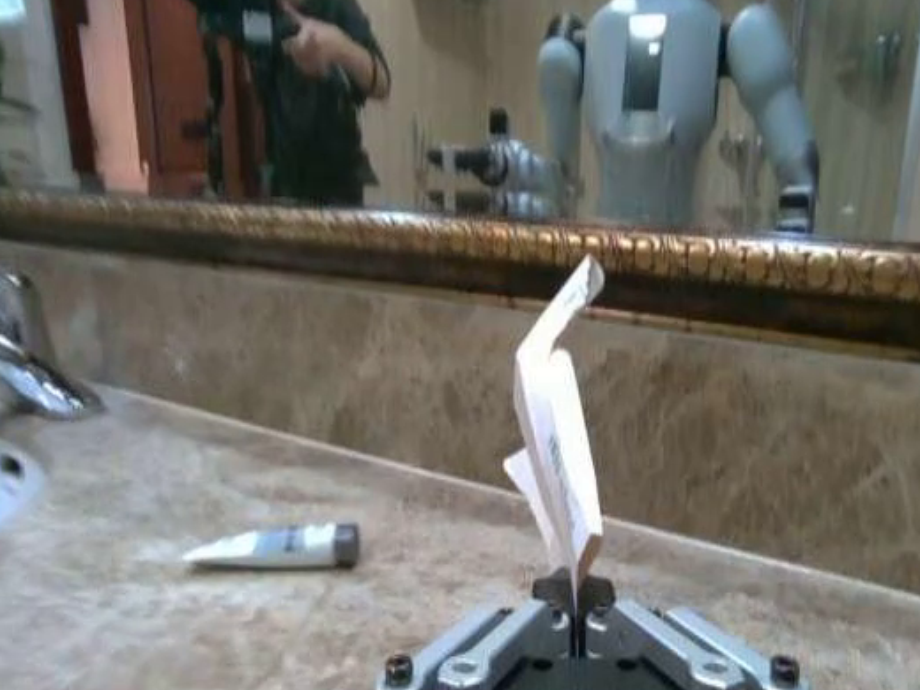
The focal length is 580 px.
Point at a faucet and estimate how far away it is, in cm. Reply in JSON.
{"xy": [15, 351], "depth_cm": 61.2}
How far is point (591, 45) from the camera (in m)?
1.23
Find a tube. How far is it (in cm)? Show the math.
Location: (271, 547)
Endpoints: (189, 551), (359, 544)
Size in the image = √((359 - 189)² + (551 - 544)²) = 170 px
Physical size ≈ 12.0 cm
Distance = focal length · physical size / size in the image = 580 · 12.0 / 170 = 40.9 cm
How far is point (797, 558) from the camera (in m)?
0.42
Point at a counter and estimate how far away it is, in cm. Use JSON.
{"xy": [183, 678], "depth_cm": 31.5}
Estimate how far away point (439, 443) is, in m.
0.53
